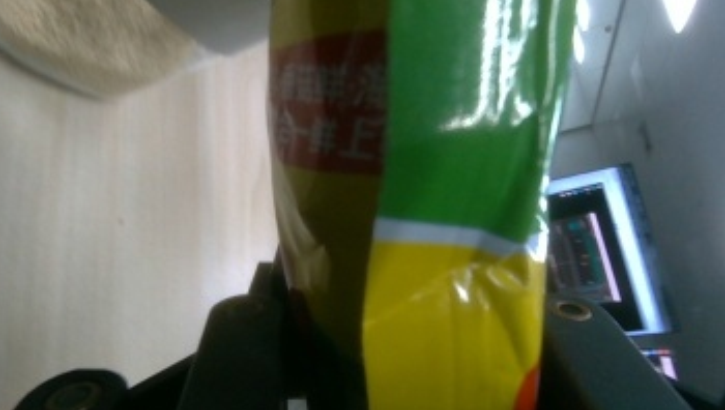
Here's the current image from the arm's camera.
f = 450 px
Measure how far the spot at (643, 127) and the spot at (137, 77) are from each other. In cm, please. Answer in a sentence. It comes to 385.4cm.
At which pixel can you see any container, and how far away, in cm? (Use NOT_FOUND if it's out of view.) (77, 21), 16.3cm
Any bag in view? yes
